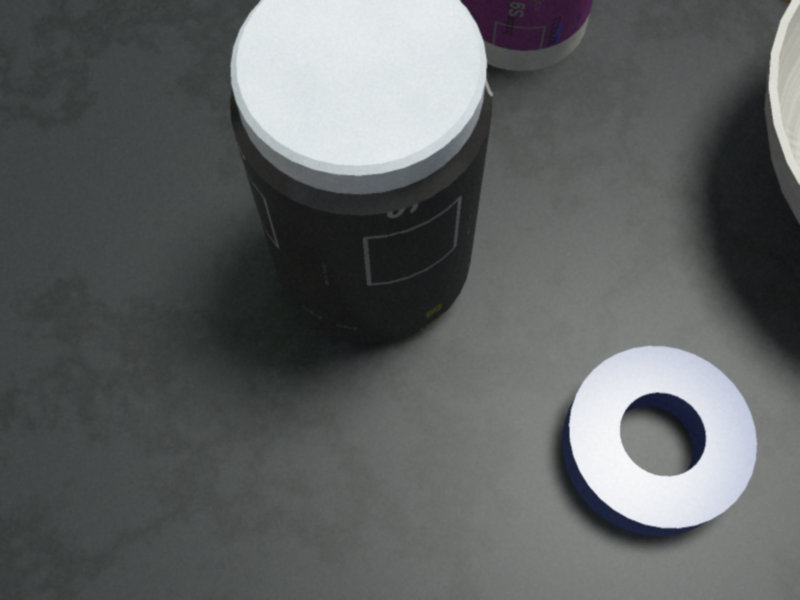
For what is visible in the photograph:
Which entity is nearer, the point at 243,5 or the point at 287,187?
the point at 287,187

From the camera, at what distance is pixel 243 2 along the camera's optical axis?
46.4 cm

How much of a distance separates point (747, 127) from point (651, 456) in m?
0.157

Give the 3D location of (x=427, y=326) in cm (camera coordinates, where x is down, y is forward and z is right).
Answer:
(1.1, 39.6, 1.1)

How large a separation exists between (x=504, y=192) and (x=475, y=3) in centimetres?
8.1

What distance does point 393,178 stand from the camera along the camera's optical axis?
11.01 inches

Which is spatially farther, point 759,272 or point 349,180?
point 759,272

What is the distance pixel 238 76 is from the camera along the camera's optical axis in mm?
285

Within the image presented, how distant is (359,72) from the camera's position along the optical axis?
285 millimetres

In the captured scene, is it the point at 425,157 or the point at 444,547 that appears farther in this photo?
the point at 444,547

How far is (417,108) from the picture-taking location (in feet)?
0.921

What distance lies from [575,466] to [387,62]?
0.167 metres

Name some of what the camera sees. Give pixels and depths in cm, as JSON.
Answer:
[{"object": "jar", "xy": [364, 155], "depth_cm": 27.5}]

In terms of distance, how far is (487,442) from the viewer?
15.13 inches

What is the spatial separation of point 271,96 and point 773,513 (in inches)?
9.55

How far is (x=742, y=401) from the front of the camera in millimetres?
370

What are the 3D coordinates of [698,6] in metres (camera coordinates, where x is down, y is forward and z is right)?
(-0.137, 0.461, 0.139)

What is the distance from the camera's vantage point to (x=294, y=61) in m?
0.287
